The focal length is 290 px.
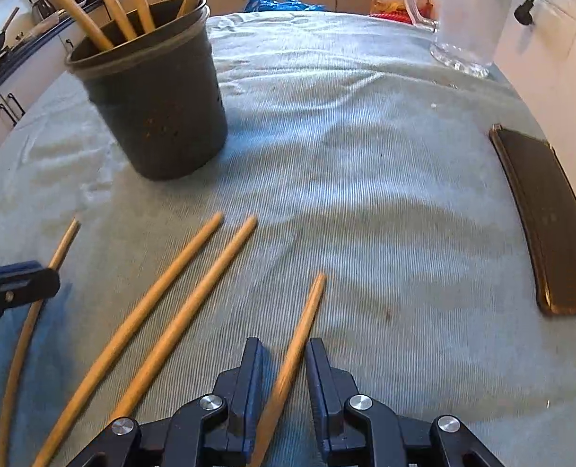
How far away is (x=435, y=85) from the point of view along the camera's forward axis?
229 mm

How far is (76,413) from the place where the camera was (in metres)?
0.10

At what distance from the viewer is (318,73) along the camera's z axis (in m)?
0.23

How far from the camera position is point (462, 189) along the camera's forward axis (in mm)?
165

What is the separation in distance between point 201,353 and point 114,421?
65mm

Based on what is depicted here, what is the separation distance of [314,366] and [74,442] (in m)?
0.14

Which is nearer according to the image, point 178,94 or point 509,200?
point 178,94

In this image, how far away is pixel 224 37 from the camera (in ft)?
0.99

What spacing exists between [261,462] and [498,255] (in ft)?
0.56

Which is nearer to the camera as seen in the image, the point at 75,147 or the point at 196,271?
the point at 196,271

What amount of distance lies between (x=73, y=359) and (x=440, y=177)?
0.25m

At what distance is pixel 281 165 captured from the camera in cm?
17.7

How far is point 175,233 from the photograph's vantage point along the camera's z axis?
15.7cm

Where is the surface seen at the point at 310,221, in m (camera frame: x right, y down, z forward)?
(0.012, -0.006, 0.155)

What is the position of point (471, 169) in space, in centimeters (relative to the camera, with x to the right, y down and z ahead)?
(13.0, -5.0, 17.4)

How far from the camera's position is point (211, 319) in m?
0.13

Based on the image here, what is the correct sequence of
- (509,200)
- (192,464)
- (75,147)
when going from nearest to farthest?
1. (192,464)
2. (509,200)
3. (75,147)

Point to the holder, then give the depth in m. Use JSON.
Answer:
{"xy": [154, 101], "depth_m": 0.127}
